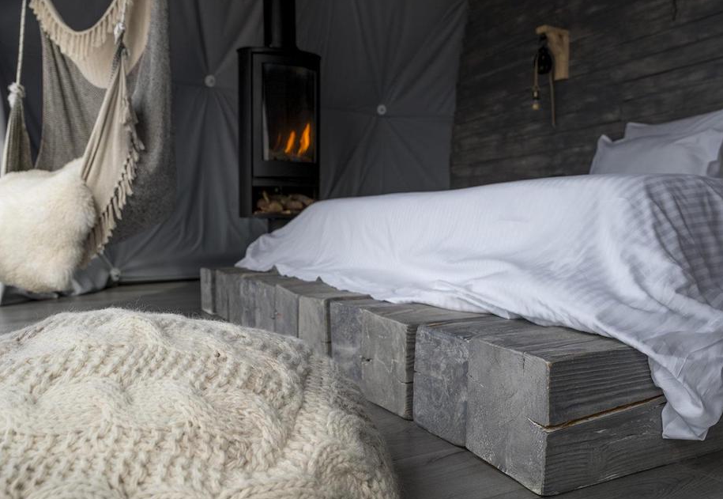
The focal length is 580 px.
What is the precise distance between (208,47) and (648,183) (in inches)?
133

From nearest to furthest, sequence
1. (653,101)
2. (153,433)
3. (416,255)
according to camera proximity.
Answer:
(153,433)
(416,255)
(653,101)

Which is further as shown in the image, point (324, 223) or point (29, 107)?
point (29, 107)

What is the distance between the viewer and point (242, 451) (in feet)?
2.03

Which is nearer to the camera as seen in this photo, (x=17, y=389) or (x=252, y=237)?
(x=17, y=389)

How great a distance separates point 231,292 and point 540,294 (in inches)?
61.6

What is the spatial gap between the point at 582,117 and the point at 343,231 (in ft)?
6.94

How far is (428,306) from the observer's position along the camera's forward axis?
1.44m

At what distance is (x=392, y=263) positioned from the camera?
1.82m

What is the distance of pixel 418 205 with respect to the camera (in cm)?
179

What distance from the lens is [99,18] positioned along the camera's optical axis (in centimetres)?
349

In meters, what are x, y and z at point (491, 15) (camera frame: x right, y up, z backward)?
(0.98, 1.75, -4.33)

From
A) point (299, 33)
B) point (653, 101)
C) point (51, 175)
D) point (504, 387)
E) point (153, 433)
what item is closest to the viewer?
point (153, 433)

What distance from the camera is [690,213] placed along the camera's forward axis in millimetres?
1228

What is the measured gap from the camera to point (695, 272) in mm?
1163

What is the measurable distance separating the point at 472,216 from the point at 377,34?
3.32m

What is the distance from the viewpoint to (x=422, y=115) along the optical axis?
4743 mm

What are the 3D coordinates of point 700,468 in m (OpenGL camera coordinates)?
(0.61, -0.39, -1.02)

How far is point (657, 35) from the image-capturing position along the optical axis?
311cm

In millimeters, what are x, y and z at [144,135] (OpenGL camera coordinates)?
(-783, 410, -2118)

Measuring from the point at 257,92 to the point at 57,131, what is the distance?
1.27 metres

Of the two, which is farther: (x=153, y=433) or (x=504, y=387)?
(x=504, y=387)

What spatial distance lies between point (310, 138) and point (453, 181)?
1.62m
